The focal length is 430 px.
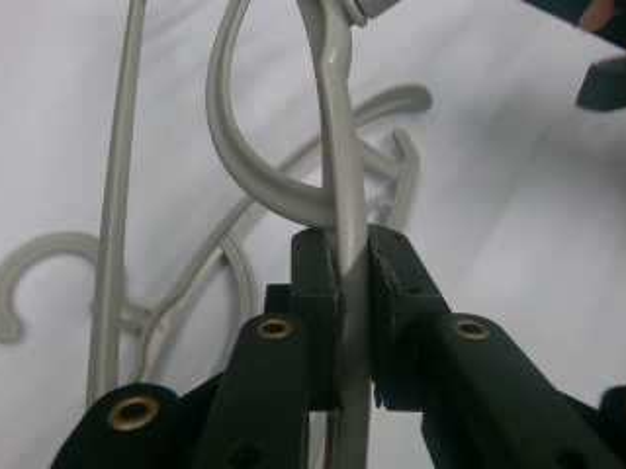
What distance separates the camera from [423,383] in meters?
0.069

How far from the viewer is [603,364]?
24.4cm

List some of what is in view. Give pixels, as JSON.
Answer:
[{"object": "grey plastic hanger", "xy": [339, 210]}]

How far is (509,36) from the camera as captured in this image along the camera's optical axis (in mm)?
371

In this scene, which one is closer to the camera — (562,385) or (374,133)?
(562,385)

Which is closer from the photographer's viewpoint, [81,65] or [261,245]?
[261,245]

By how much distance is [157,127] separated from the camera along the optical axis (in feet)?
0.909

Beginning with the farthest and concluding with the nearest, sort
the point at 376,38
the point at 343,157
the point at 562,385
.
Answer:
the point at 376,38
the point at 562,385
the point at 343,157

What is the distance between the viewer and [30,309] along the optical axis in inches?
8.44

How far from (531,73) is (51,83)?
14.37 inches

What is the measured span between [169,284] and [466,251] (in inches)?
7.03

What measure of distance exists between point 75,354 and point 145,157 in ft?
0.404

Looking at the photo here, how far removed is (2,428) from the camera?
7.47 inches

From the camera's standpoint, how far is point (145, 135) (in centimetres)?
27.3

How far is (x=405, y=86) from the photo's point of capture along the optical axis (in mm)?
290

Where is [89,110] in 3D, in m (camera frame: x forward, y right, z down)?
(0.276, -0.147, -0.082)

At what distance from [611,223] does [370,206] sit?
0.170 metres

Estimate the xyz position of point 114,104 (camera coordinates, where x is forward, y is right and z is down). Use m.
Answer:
(0.281, -0.133, -0.087)
